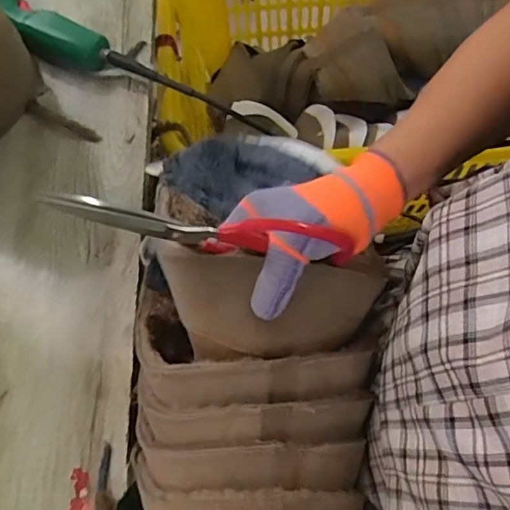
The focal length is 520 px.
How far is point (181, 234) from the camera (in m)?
0.310
